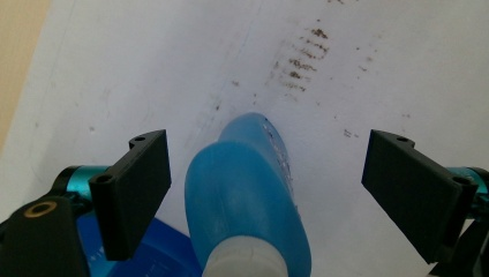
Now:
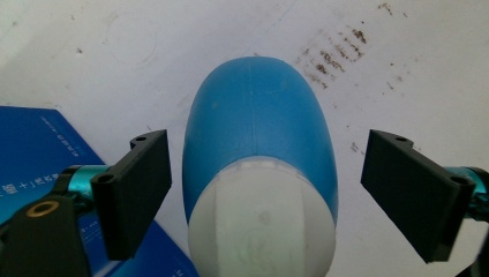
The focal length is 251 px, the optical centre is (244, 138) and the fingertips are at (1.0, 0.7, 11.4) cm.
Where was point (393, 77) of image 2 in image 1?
[363, 60]
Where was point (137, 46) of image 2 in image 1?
[135, 110]
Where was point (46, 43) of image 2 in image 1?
[65, 131]
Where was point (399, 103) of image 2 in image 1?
[376, 81]
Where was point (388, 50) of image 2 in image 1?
[350, 37]
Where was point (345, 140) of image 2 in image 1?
[337, 129]
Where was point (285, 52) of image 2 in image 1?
[258, 72]
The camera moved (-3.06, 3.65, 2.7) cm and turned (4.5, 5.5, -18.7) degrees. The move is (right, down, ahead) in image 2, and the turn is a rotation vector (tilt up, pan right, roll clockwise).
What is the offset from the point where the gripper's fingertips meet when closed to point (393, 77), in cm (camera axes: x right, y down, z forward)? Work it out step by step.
In image 1: (363, 60)
Lens distortion: small
Without the rotation = (363, 60) rotated by (-4.5, -5.5, 18.7) degrees = (348, 119)
Disparity in x = 348 − 393 = -45 px
Pixels from centre = 348 − 244 = 104 px
Depth = (focal length × move right − pixels from centre × move ahead) ÷ disparity = (251 × (-3.06) − 104 × 2.7) ÷ (-45) = (-768.06 − 280.8) ÷ (-45) = -1048.86 ÷ (-45) = 23.3 cm
Right of the camera ≈ 14.0 cm
Down from the camera ≈ -5.7 cm
From the fingertips = (right, down, depth) − fingertips = (14.0, -5.7, 23.3) − (1.0, 0.7, 11.4) = (13.0, -6.4, 11.9) cm
Between the fingers? no
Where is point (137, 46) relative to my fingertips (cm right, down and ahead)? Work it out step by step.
In image 1: (135, 110)
Lens distortion: small
Without the rotation = (135, 110) rotated by (-4.5, -5.5, 18.7) degrees = (119, 90)
Disparity in y = 90 − 46 = 44 px
Pixels from centre = 90 − 138 = -48 px
Depth = (focal length × move down − pixels from centre × move ahead) ÷ disparity = (251 × 3.65 − (-48) × 2.7) ÷ 44 = (916.15 − (-129.6)) ÷ 44 = 1045.75 ÷ 44 = 23.8 cm
Right of the camera = (x − centre x) × depth ÷ focal length = (137 − 244) × 23.8 ÷ 251 = -10.1 cm
Down from the camera = (y − centre y) × depth ÷ focal length = (46 − 138) × 23.8 ÷ 251 = -8.7 cm
From the fingertips = (right, down, depth) − fingertips = (-10.1, -8.7, 23.8) − (1.0, 0.7, 11.4) = (-11.1, -9.4, 12.4) cm
Between the fingers? no
